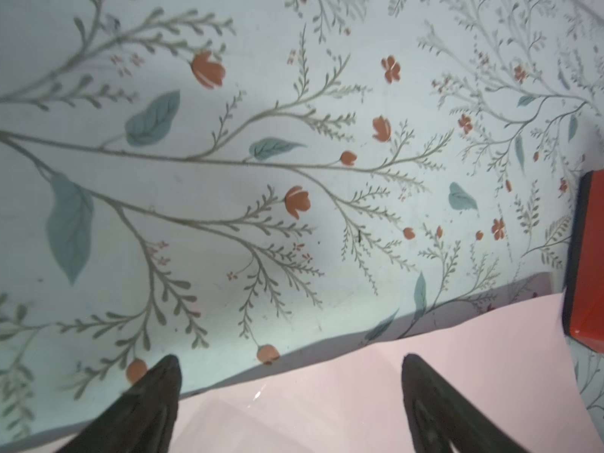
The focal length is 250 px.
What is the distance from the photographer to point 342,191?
150mm

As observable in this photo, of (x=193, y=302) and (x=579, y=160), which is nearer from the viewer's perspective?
(x=193, y=302)

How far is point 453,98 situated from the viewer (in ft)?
0.630

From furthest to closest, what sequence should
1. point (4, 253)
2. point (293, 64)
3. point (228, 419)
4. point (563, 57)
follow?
point (563, 57)
point (293, 64)
point (228, 419)
point (4, 253)

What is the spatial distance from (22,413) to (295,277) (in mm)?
116

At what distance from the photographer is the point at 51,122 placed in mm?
97

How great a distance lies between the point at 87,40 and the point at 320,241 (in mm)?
135

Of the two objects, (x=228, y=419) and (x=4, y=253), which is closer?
(x=4, y=253)

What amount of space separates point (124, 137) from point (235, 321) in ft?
0.301

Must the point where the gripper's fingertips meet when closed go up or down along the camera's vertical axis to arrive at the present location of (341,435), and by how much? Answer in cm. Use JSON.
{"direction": "down", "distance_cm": 5.8}

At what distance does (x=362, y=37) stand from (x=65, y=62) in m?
0.156

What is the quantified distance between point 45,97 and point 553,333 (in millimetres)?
375

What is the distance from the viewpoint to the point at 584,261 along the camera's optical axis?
0.768 ft

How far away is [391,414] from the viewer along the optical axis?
15.7 cm

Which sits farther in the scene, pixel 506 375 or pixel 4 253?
pixel 506 375

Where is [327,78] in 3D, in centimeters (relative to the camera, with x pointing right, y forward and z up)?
(1.5, 14.9, 8.2)

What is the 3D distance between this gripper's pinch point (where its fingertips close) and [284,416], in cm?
5.4

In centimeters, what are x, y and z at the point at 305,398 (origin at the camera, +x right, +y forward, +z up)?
(0.1, 13.5, -8.5)

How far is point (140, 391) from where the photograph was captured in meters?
0.067

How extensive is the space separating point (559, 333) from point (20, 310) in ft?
1.207

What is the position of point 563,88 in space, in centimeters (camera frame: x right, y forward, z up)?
(25.6, 25.6, 12.6)

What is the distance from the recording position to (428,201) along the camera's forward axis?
17.7 centimetres

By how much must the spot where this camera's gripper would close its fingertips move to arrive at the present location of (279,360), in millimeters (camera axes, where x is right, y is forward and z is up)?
(-8, 36, -14)

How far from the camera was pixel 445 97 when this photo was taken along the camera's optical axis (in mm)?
189

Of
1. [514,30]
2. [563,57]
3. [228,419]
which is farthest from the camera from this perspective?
[563,57]

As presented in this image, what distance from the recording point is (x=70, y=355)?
0.097 metres

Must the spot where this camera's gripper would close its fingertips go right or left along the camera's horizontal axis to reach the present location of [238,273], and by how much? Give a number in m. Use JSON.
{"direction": "left", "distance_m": 0.028}
